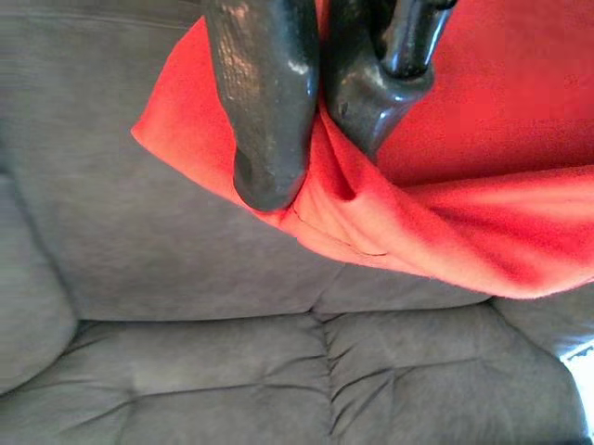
Which one is farther, camera-wise: the spot at pixel [363, 329] or the spot at pixel [483, 227]?
(a) the spot at pixel [483, 227]
(b) the spot at pixel [363, 329]
(b) the spot at pixel [363, 329]
Tell me if the spot at pixel [393, 402] is beyond 100 cm from the camera.
(a) Yes
(b) No
(b) No
What's the depth to the spot at pixel [458, 396]?
(a) 115.6 cm
(b) 80.7 cm
(c) 237.0 cm
(d) 165.5 cm
(b) 80.7 cm
Based on this photo, what's the distance between the spot at pixel [363, 329] and the spot at pixel [459, 262]?
(a) 36.7 cm
(b) 78.8 cm
(c) 17.1 cm
(d) 8.0 cm
(b) 78.8 cm
Quick one: the spot at pixel [309, 67] or the spot at pixel [290, 225], which is farther out from the camera?
(a) the spot at pixel [290, 225]
(b) the spot at pixel [309, 67]
(a) the spot at pixel [290, 225]
what is distance between the spot at pixel [458, 396] and the spot at pixel [290, 225]
(a) 22.0 cm
(b) 89.0 cm
(c) 44.2 cm
(b) 89.0 cm
Estimate how far from the lens the spot at pixel [459, 262] is.
(a) 4.2 cm
(b) 7.2 cm
(c) 12.5 cm
(d) 21.7 cm
(b) 7.2 cm
Measure the straight-line distance from the spot at pixel [393, 402] to the spot at pixel [309, 67].
(a) 167.1 cm
(b) 328.2 cm
(c) 644.6 cm
(d) 85.1 cm
(d) 85.1 cm
